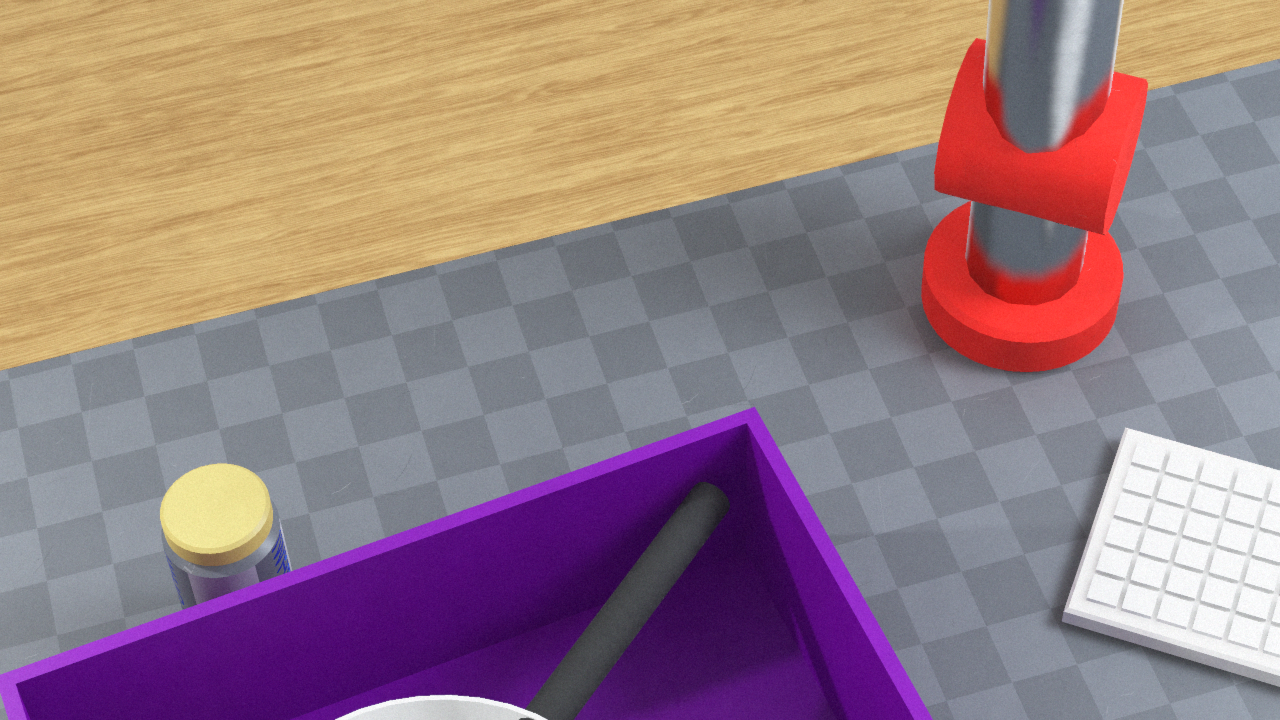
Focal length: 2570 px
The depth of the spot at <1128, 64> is 2.6 meters.
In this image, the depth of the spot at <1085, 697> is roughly 1.3 meters.
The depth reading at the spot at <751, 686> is 1.4 meters.
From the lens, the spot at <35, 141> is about 2.6 meters away.
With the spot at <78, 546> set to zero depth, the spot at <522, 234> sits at 1.1 meters.
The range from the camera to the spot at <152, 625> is 1.3 meters.
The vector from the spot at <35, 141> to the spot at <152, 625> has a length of 1.5 meters.
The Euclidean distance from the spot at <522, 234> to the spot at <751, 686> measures 1.2 meters.
